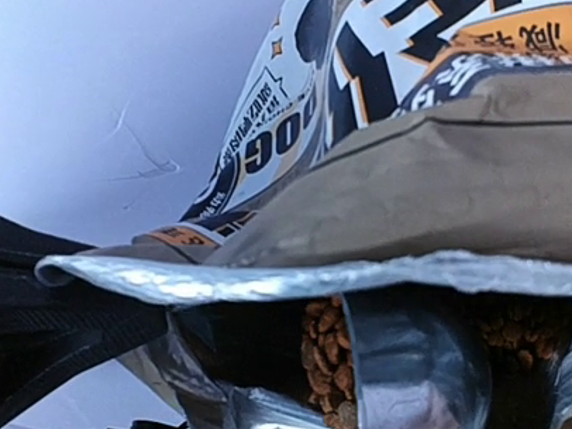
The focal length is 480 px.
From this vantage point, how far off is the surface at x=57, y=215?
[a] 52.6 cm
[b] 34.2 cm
a
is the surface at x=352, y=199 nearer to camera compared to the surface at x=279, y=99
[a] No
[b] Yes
b
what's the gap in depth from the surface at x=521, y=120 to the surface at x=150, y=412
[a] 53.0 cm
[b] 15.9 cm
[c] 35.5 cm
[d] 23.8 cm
a
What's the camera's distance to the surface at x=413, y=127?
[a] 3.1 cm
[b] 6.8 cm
b
